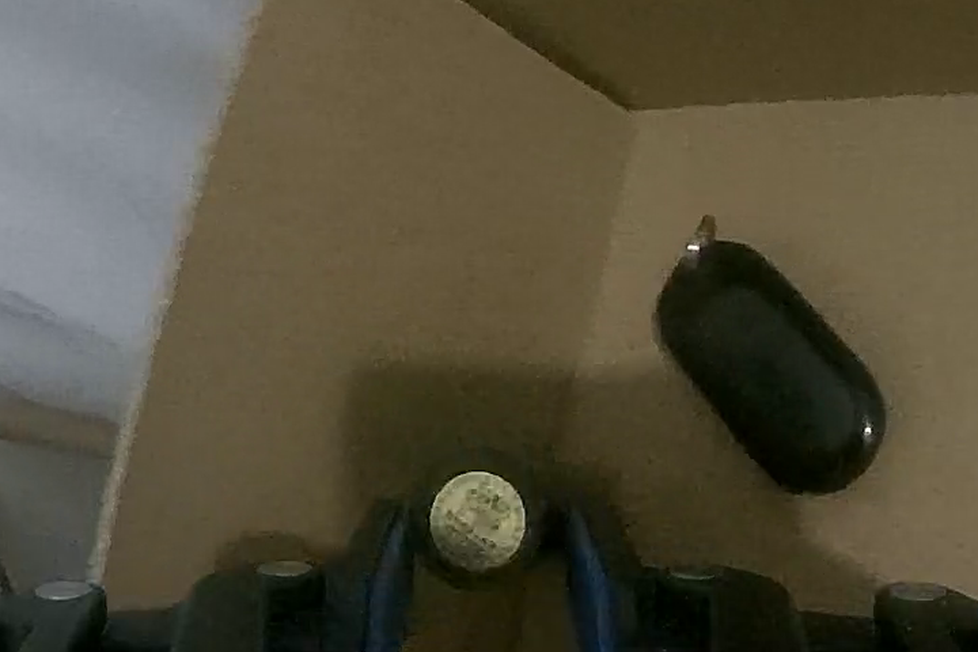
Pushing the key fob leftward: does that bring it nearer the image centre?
Yes
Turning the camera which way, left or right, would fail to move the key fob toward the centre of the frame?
Left
